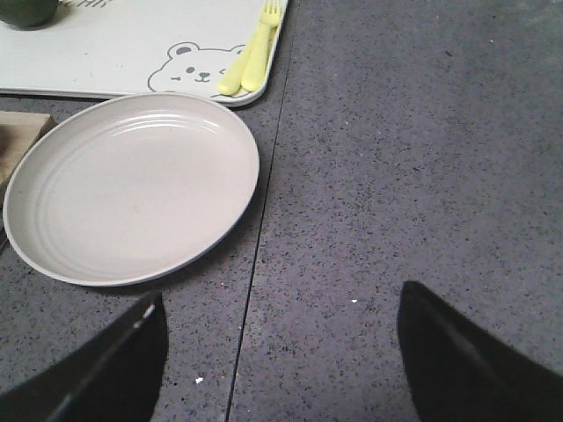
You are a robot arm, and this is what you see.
- Give the straight-line distance between the plate at <135, 185> and the tool tip. (in cm) Format: JSON
- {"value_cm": 28.7}
